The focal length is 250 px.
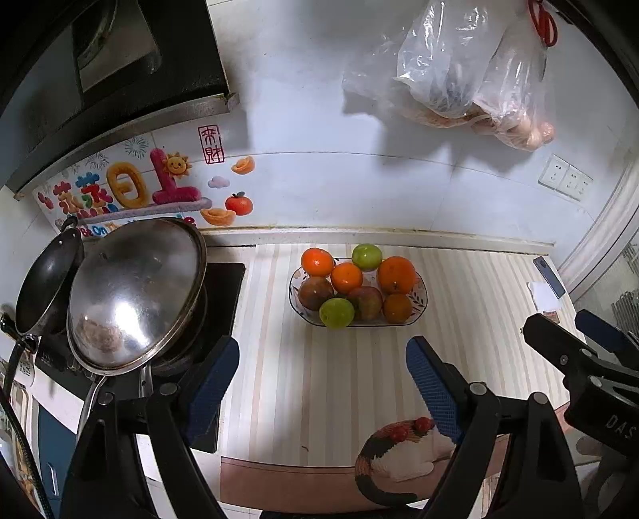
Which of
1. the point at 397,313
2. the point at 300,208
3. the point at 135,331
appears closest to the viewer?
the point at 135,331

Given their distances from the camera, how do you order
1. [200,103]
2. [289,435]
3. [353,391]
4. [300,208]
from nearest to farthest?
[200,103]
[289,435]
[353,391]
[300,208]

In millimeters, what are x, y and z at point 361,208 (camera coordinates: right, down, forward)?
(86, -135, 510)

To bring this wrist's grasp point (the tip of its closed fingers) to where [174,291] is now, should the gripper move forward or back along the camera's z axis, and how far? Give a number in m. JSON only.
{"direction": "forward", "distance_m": 0.183}

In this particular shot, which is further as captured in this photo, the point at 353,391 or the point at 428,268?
the point at 428,268

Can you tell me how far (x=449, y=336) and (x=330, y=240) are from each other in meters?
0.343

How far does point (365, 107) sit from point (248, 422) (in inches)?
21.86

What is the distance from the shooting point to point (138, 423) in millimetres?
56

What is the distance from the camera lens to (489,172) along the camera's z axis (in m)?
0.407

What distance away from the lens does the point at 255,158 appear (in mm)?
408

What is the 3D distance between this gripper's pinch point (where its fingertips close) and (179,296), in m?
0.273

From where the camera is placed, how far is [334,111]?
1.111ft

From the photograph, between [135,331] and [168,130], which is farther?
[168,130]

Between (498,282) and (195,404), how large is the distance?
0.680 meters

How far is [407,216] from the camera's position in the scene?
20.71 inches

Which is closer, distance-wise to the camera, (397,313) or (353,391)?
(353,391)

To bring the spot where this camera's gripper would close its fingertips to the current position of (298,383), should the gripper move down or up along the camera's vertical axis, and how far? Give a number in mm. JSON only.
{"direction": "down", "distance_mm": 158}

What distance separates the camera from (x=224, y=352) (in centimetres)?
9.9

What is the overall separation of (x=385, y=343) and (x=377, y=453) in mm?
204

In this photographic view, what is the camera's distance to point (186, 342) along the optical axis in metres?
0.358

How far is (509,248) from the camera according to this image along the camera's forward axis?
57.8 centimetres

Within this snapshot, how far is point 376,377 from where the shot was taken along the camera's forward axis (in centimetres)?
39.4

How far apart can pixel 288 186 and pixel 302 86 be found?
8.10 inches

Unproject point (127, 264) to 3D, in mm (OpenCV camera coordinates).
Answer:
(-301, -9, 292)

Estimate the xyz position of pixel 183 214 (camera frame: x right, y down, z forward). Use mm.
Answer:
(-328, -134, 507)

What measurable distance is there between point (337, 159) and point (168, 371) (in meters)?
0.510

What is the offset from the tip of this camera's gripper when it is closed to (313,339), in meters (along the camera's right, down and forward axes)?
(-0.014, 0.091, 0.308)
